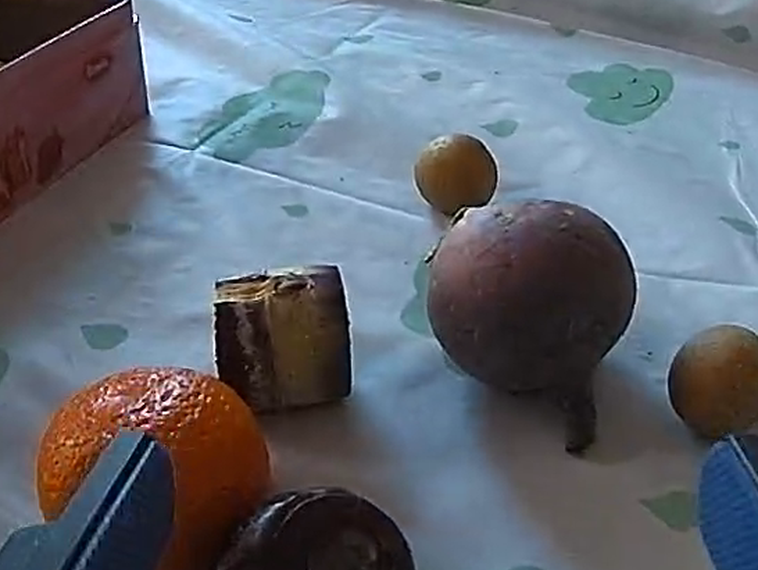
**Is the big purple passion fruit located at (531,296) more than 0.03 m wide?**
Yes.

**Is the big purple passion fruit located at (531,296) to the right of the white cloth located at (701,123) or to the left of it, in the image?**
Left.

**Tell me whether the white cloth located at (701,123) needs to go down or up in the image to reach the big purple passion fruit located at (531,296).**
Down.

**With respect to the camera, is the big purple passion fruit located at (531,296) moved farther or closer when it's brought to the white cloth located at (701,123)?**
Farther.

